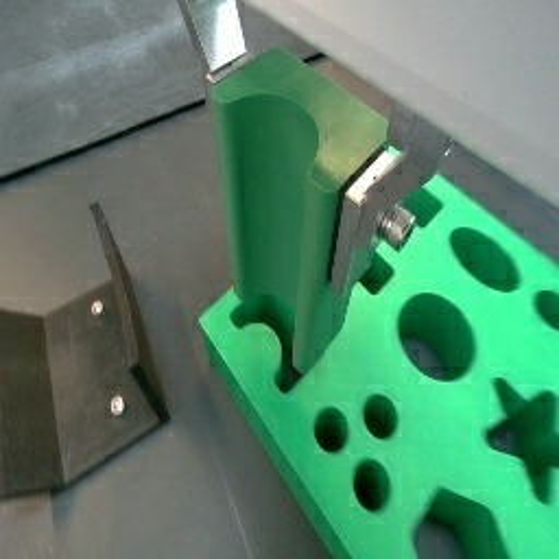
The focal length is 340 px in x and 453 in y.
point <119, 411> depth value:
25.7cm
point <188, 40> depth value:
43.8cm
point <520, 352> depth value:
23.0cm
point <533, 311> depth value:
24.4cm
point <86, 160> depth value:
40.4cm
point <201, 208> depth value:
36.5cm
